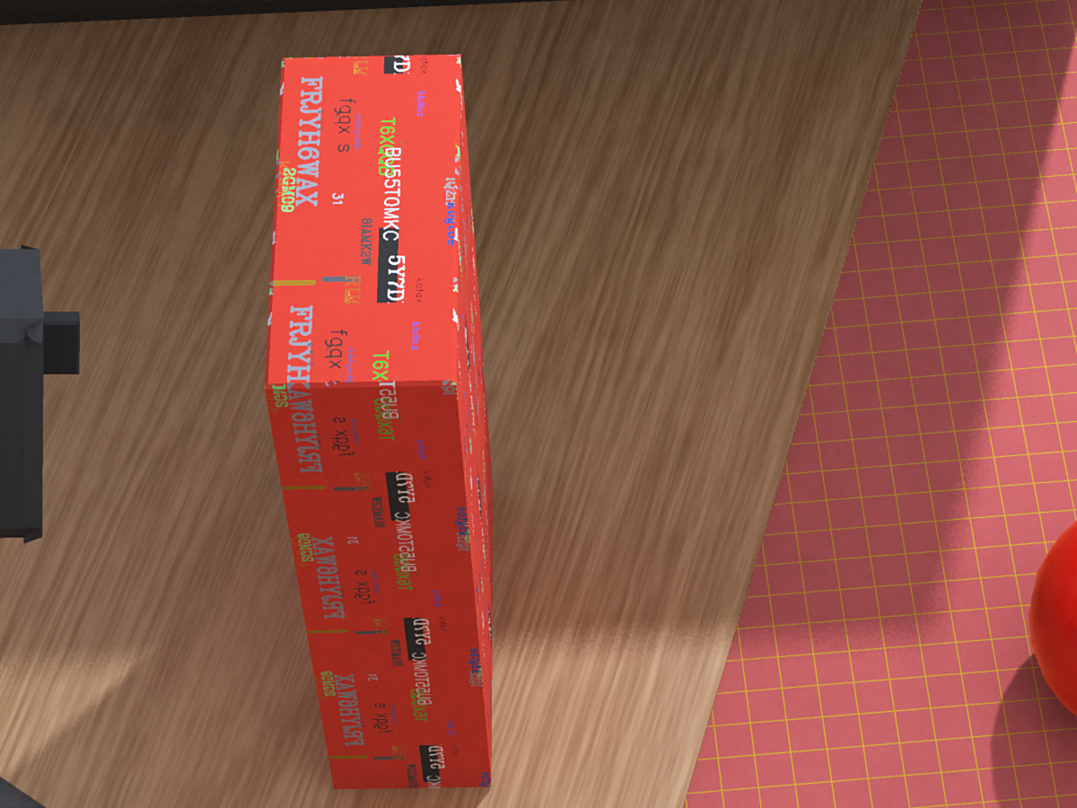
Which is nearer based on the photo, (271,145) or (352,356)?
(352,356)

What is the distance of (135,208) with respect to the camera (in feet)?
2.98

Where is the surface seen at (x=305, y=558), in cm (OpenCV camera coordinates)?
(-5.0, 3.4, 71.6)

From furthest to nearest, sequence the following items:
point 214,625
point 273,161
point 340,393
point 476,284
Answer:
point 273,161
point 214,625
point 476,284
point 340,393

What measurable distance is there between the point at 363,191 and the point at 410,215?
1.2cm

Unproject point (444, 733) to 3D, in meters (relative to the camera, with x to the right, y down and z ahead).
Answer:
(-0.022, 0.078, 0.782)

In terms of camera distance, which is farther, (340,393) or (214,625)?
(214,625)

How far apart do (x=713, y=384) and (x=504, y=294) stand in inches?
2.49

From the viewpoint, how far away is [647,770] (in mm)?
807

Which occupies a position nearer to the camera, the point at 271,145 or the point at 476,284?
the point at 476,284

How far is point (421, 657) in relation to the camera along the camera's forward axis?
2.467ft

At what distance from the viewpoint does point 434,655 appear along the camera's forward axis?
75.1cm

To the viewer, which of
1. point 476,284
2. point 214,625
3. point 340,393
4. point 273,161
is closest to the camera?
point 340,393

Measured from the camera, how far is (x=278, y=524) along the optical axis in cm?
85.0

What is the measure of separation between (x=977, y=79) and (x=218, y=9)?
0.708 feet

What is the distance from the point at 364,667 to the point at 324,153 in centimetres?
12.9

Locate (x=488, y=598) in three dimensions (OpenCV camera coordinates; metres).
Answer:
(-0.012, 0.048, 0.809)

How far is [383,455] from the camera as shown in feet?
2.24

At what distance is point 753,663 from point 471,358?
0.14m

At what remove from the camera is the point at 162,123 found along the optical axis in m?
0.93

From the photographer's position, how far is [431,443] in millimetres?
678

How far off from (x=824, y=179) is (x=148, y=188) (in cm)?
18.6

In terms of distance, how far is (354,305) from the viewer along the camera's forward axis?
0.67 m
